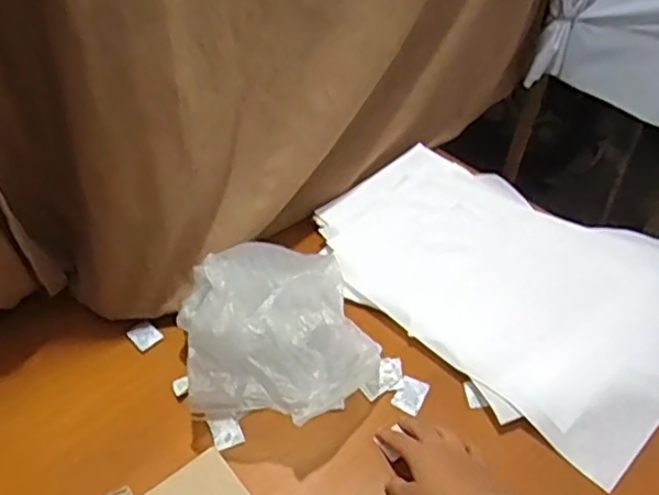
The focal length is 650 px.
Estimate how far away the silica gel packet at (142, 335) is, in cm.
74.1
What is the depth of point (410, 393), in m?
0.693
